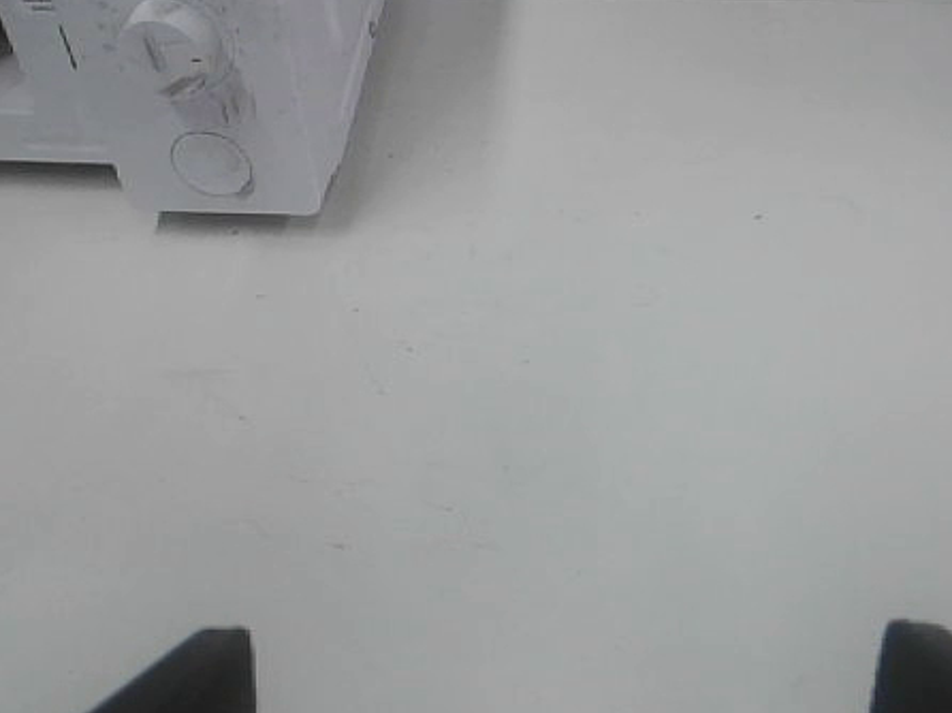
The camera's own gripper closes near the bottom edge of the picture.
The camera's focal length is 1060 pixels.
1. Estimate the distance from the fingertips to the round button near <212, 163>.
(A) 43.9 cm
(B) 92.5 cm
(A) 43.9 cm
